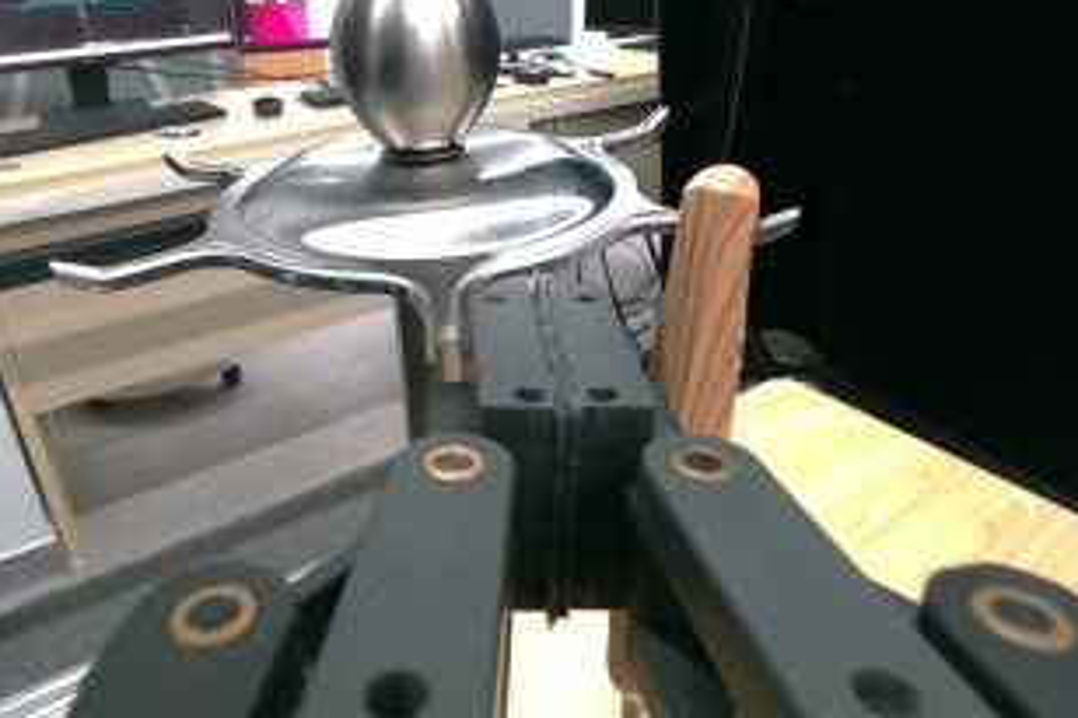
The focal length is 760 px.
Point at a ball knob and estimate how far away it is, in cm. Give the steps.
Location: (414, 26)
Opposite edges: (330, 56), (498, 56)
Span in pixels = 498 - 330 = 168 px
True span: about 3.2 cm
Depth = focal length * true span / span in pixels = 760 * 3.2 / 168 = 14.5 cm
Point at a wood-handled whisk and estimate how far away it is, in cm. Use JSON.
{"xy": [705, 299], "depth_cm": 13.9}
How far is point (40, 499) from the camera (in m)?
1.360
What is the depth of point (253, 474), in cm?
164.0
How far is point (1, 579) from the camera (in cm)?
135.4
